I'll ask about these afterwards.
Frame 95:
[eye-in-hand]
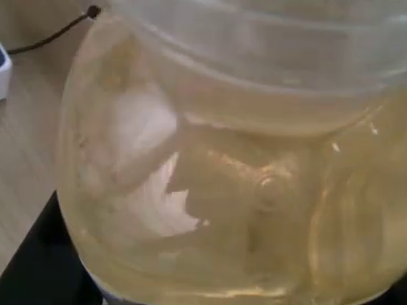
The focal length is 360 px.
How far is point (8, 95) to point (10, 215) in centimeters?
13.5 centimetres
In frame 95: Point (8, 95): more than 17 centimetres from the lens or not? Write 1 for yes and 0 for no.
1
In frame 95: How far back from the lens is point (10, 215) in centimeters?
34.7 centimetres
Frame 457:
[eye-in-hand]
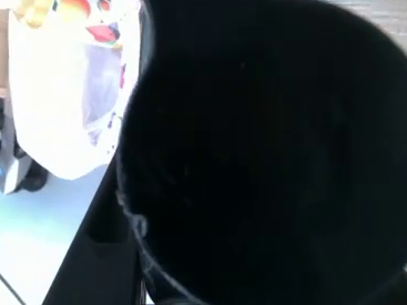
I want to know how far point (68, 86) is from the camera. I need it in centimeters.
51.1 centimetres
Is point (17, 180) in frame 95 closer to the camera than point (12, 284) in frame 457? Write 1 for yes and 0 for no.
1
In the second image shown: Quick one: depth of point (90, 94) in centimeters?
53.4 centimetres
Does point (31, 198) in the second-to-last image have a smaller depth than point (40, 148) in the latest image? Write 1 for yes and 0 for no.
1
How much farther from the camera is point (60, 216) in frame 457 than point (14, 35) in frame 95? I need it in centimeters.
155.5 centimetres
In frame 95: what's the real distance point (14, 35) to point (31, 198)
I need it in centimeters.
20.2 centimetres
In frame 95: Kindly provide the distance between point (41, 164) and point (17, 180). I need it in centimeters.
3.1 centimetres
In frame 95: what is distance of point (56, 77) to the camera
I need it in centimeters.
43.1 centimetres
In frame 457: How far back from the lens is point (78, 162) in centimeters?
49.9 centimetres
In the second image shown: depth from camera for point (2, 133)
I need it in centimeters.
186.7 centimetres
